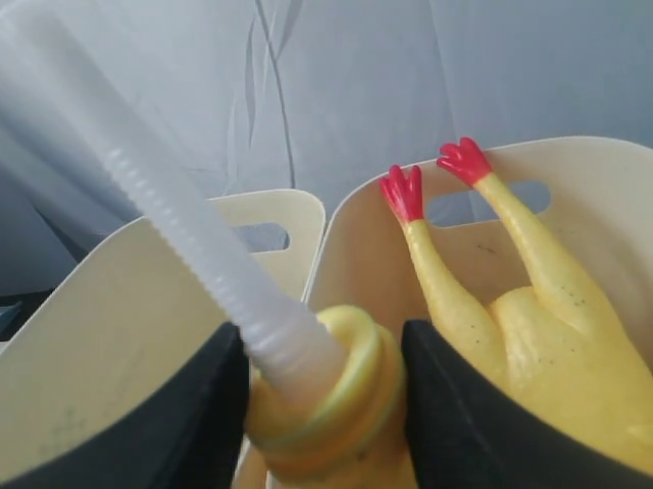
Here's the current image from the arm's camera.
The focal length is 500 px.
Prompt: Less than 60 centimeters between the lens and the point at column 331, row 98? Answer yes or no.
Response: Yes.

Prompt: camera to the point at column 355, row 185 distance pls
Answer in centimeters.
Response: 52.0 centimeters.

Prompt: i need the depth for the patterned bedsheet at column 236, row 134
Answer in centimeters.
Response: Can't see any patterned bedsheet.

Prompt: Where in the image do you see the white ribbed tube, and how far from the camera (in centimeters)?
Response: column 193, row 246, 10.0 centimeters

